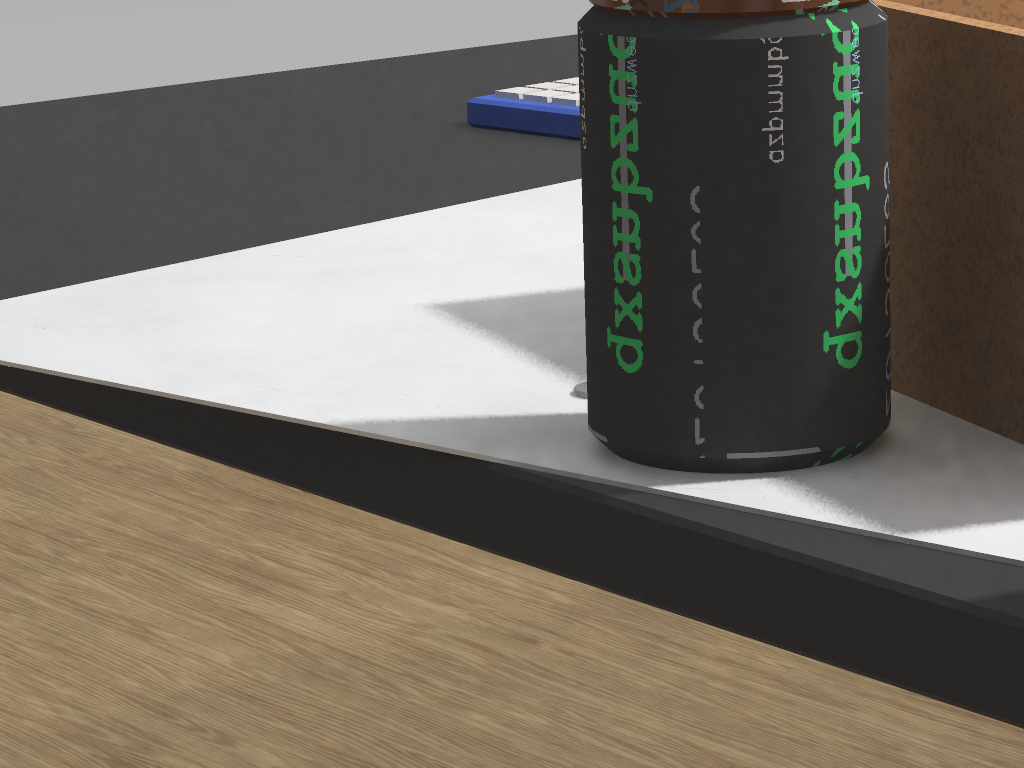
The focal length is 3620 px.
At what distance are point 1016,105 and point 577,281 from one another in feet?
1.01

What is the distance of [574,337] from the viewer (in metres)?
1.23

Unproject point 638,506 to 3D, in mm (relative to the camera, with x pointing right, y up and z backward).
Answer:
(35, -34, -1012)

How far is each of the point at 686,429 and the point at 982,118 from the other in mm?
130

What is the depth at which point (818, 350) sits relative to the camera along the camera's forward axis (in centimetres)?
102.8

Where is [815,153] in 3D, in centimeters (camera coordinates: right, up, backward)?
(8.5, 6.5, -101.6)

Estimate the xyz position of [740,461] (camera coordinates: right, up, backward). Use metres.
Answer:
(0.065, -0.022, -1.031)

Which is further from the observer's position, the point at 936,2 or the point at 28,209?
the point at 28,209

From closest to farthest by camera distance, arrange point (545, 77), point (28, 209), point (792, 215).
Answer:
point (792, 215), point (28, 209), point (545, 77)

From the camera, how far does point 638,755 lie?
9.555 ft

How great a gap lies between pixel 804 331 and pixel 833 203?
0.04 metres

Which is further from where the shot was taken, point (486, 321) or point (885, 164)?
point (486, 321)

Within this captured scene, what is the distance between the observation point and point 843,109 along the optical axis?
1.02 meters

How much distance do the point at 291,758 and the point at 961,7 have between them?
175.1 cm

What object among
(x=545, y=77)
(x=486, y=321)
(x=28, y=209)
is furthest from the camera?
(x=545, y=77)

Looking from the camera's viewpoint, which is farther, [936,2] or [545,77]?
[545,77]

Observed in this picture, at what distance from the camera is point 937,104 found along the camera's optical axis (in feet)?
3.57

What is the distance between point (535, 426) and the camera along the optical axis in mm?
1102

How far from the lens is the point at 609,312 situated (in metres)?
1.04

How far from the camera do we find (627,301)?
103.5 centimetres

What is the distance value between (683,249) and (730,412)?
0.05 meters

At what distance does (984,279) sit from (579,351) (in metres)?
0.18

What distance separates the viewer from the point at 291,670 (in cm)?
316.7
